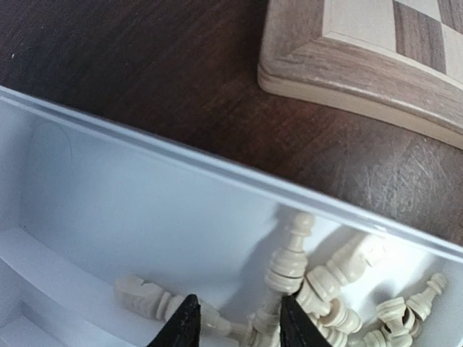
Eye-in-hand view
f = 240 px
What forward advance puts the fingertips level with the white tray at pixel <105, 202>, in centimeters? 3.1
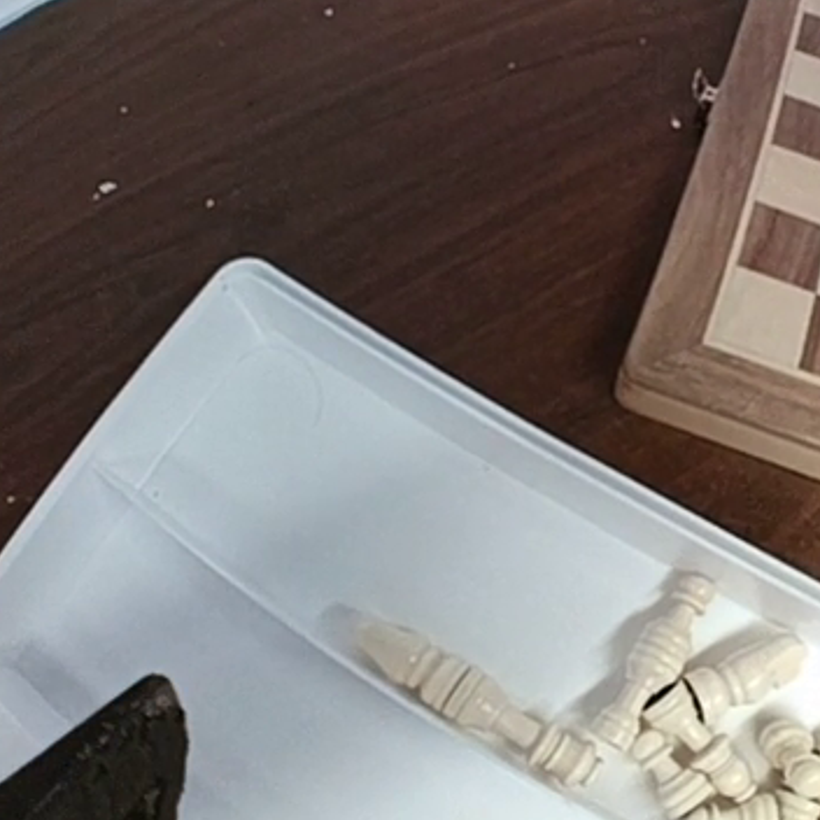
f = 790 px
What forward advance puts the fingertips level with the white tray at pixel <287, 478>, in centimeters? 14.5
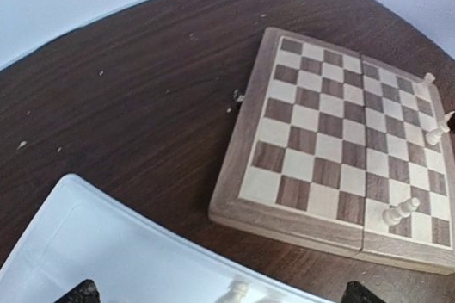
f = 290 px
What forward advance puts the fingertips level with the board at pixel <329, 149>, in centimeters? 19.7
